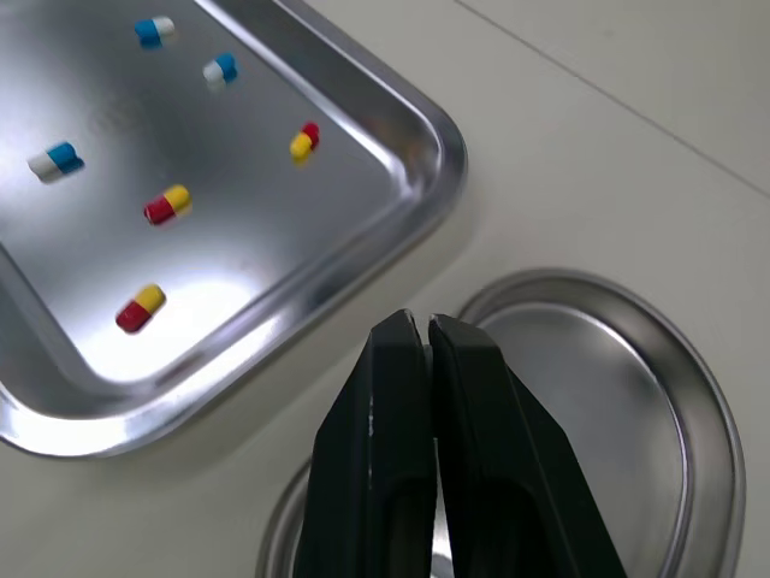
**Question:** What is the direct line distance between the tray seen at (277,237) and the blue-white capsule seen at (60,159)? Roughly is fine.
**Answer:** Approx. 107 millimeters

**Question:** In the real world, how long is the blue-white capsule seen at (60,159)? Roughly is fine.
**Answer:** Approx. 19 millimeters

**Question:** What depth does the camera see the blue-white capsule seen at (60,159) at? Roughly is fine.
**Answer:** Approx. 211 millimeters

